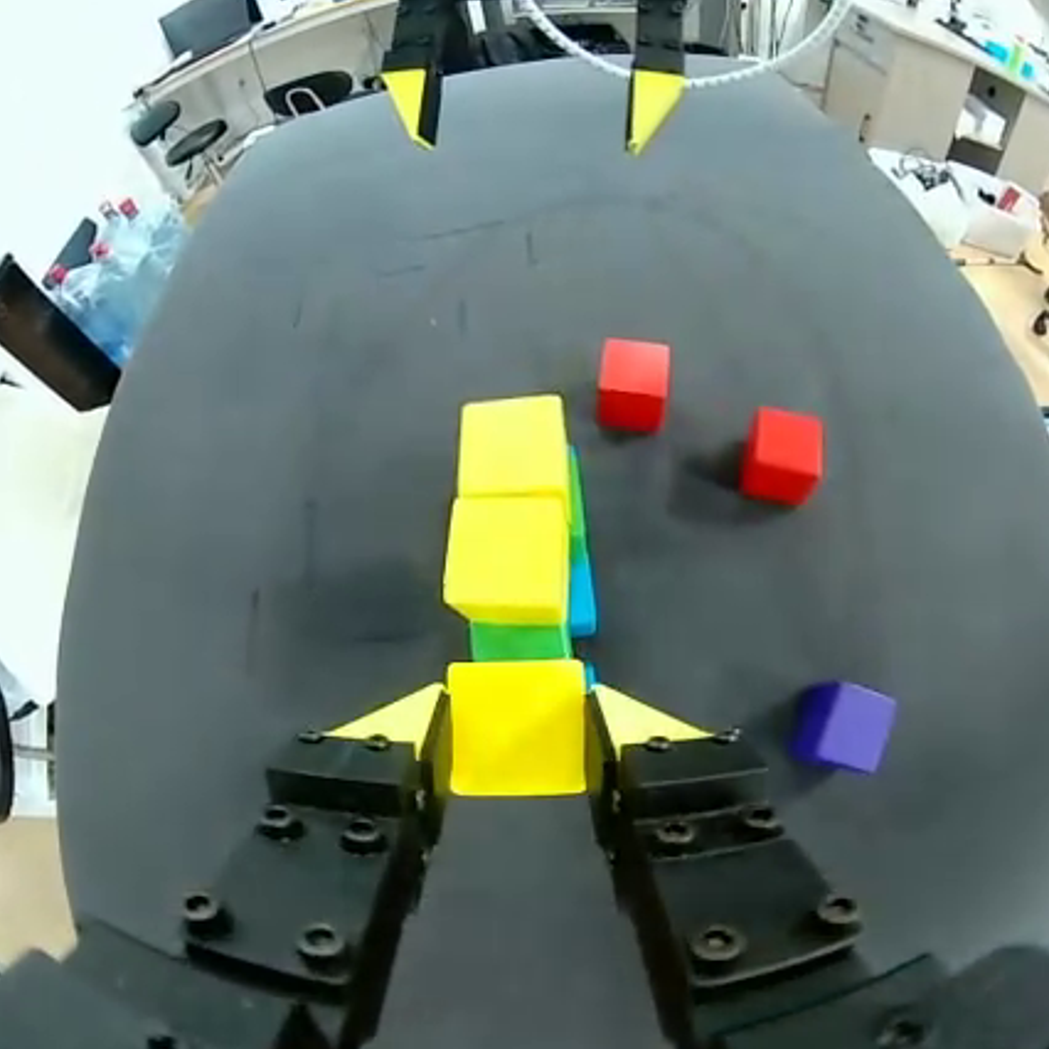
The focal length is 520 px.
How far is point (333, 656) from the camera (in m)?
0.22
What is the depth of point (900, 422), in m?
0.23
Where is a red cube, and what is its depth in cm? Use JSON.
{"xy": [631, 385], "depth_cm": 22.2}
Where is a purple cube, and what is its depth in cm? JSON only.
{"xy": [845, 720], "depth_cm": 15.1}
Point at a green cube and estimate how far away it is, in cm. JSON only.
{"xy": [501, 639], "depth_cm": 15.3}
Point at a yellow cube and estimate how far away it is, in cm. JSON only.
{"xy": [518, 712], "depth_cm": 10.6}
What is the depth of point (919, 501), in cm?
20.7
